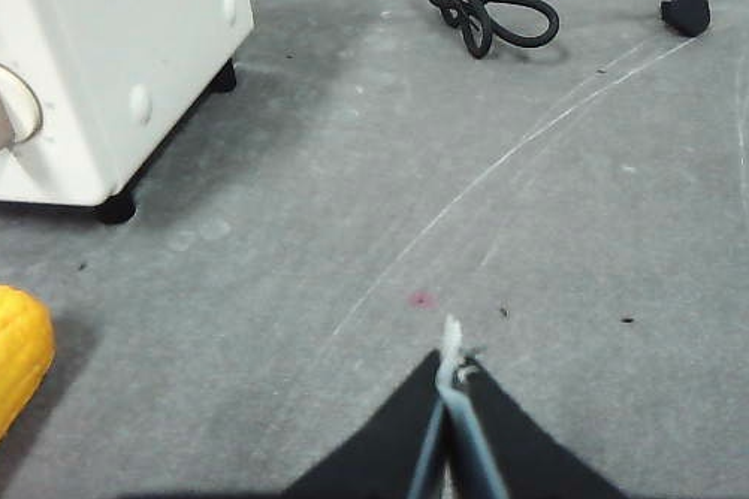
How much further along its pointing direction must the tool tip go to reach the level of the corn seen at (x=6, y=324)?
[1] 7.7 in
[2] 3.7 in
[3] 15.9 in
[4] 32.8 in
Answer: 2
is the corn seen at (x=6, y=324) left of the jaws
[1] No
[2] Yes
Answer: 2
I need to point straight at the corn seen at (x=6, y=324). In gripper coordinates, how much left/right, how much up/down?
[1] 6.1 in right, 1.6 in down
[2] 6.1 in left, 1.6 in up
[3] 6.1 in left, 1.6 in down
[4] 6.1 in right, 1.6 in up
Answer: 3
